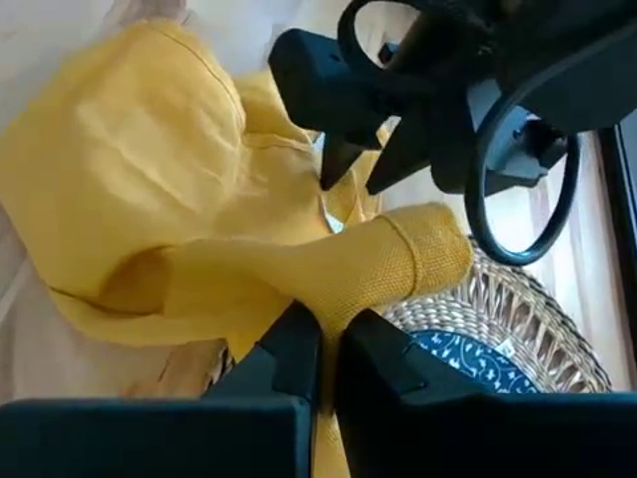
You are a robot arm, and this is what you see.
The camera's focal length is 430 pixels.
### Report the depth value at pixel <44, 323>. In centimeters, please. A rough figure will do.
23

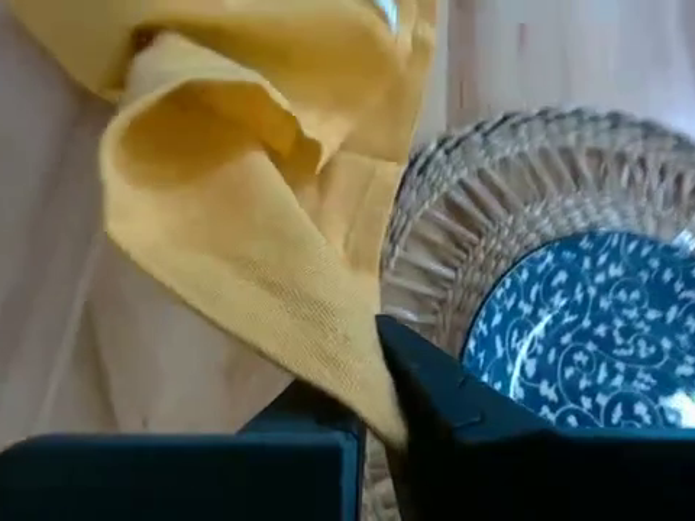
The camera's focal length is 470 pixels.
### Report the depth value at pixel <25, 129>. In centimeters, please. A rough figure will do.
25

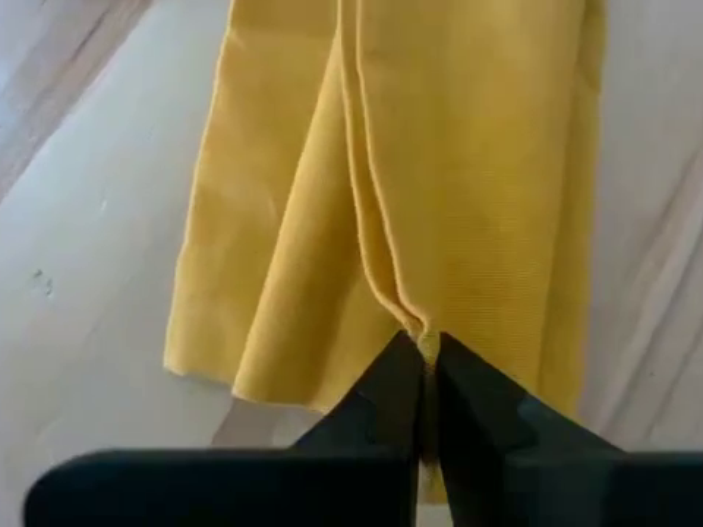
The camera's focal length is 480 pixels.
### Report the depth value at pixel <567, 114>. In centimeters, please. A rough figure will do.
13

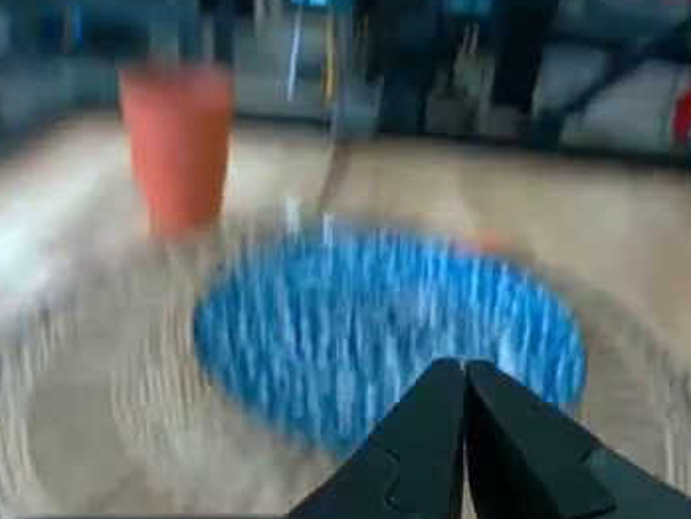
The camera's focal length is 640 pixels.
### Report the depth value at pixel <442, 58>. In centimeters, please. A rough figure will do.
69

